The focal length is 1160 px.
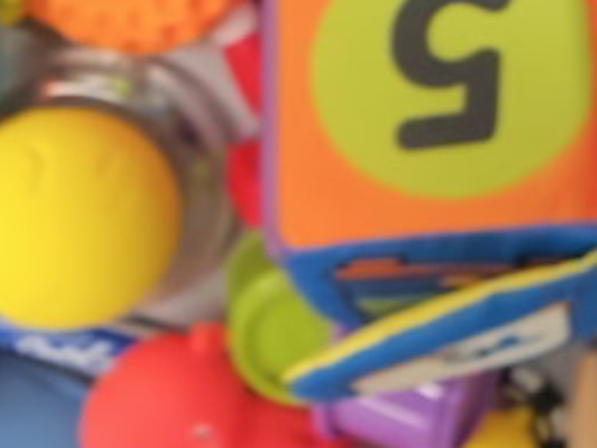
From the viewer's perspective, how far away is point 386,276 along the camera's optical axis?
0.833 feet

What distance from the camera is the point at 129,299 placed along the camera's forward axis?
32.5 centimetres

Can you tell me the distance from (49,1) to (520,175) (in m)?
0.16

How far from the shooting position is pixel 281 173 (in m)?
0.25

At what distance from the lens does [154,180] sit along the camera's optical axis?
0.33 metres

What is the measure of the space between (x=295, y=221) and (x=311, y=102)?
2.6cm

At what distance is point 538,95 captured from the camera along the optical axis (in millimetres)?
234

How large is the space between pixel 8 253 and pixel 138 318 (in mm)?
78

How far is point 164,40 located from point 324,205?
0.324 feet

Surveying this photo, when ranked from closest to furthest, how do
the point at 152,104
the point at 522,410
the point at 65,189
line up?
the point at 65,189
the point at 152,104
the point at 522,410

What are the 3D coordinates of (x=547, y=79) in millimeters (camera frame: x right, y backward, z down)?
(51, -234, -30)

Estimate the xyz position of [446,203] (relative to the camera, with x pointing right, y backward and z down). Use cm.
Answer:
(3.0, -23.4, -0.4)

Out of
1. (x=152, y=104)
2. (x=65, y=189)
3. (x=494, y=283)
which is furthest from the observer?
(x=152, y=104)

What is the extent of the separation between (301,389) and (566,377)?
15.6 centimetres

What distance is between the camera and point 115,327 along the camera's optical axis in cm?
37.3

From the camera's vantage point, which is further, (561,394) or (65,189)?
(561,394)

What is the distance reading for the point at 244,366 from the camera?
34.2cm

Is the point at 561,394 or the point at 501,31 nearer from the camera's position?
the point at 501,31

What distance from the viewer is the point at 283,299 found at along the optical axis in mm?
331

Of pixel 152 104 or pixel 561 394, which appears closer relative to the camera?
pixel 152 104

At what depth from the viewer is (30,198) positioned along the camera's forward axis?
1.007ft

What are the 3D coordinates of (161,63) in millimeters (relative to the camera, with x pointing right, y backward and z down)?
(-41, -349, -48)
